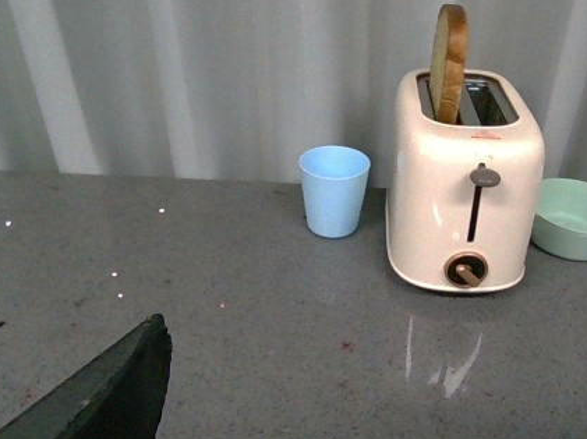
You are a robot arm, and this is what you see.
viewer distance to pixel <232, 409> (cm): 43.2
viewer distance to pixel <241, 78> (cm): 69.5
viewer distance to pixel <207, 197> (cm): 71.8
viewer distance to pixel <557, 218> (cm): 65.7
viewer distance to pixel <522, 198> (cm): 46.3
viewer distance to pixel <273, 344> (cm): 48.9
